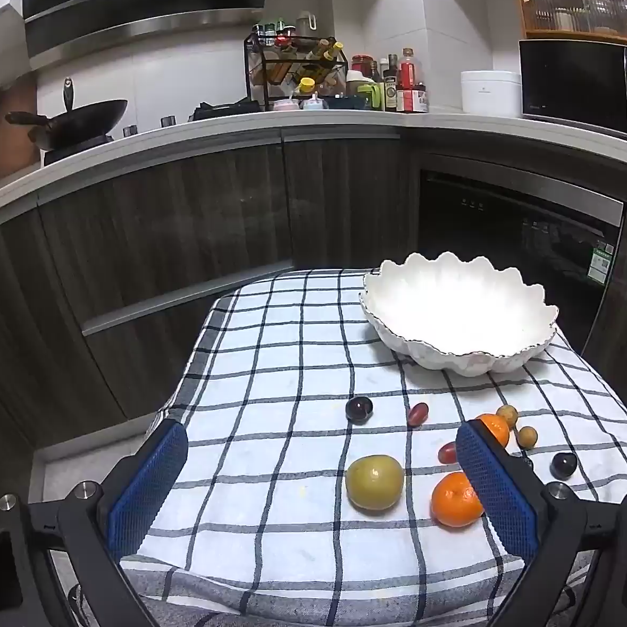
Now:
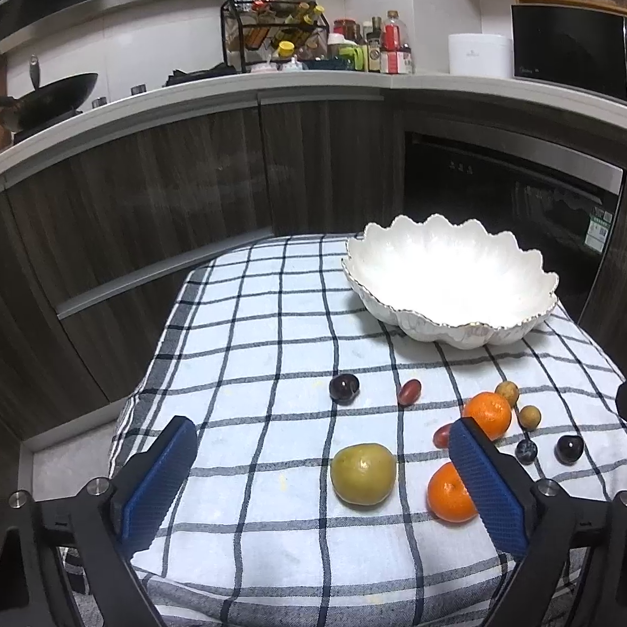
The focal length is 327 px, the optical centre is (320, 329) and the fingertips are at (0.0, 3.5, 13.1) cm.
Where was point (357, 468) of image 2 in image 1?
[370, 476]
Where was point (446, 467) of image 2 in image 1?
[450, 477]
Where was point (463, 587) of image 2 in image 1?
[463, 586]
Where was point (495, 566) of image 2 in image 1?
[492, 567]
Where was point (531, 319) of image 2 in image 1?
[529, 348]
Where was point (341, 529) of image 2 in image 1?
[353, 532]
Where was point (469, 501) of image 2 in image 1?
[473, 506]
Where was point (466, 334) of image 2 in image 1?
[470, 362]
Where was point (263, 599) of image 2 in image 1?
[280, 591]
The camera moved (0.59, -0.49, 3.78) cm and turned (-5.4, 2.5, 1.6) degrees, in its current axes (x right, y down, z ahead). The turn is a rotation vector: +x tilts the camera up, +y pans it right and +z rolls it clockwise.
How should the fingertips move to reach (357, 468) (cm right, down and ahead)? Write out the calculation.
Same point in image 1: (370, 476)
Lens distortion: too large to triangulate
Estimated depth: about 20.8 cm
Right of the camera: about 2.6 cm
Down from the camera: about 9.6 cm
From the fingertips = (right, down, depth) - fingertips = (2.6, 9.6, 20.8) - (0.0, 3.5, 13.1) = (2.6, 6.1, 7.7) cm
Between the fingers? no
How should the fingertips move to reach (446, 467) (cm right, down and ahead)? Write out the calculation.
Same point in image 1: (450, 477)
Lens distortion: too large to triangulate
Estimated depth: about 21.5 cm
Right of the camera: about 9.4 cm
Down from the camera: about 10.3 cm
From the fingertips = (right, down, depth) - fingertips = (9.4, 10.3, 21.5) - (0.0, 3.5, 13.1) = (9.4, 6.8, 8.4) cm
Between the fingers? no
